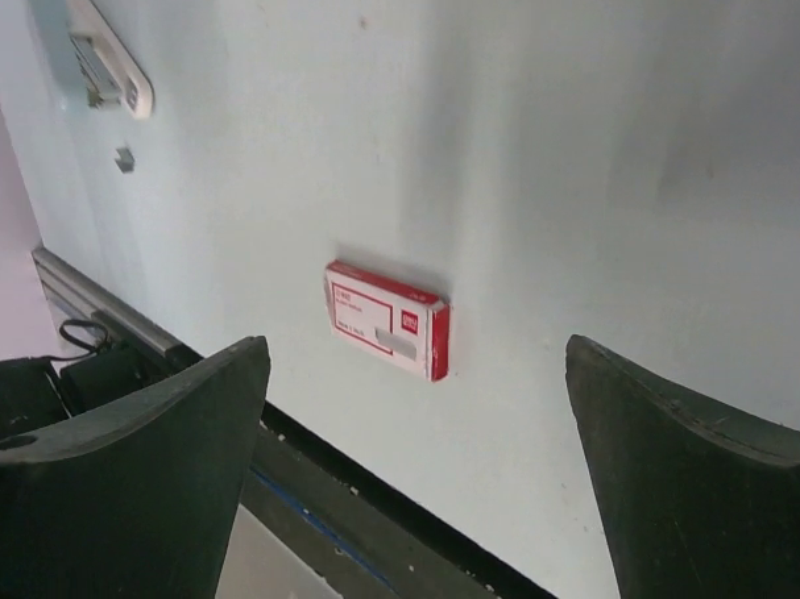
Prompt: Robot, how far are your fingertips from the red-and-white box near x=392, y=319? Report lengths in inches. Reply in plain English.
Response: Distance from the fingertips to the red-and-white box near x=392, y=319: 3.5 inches.

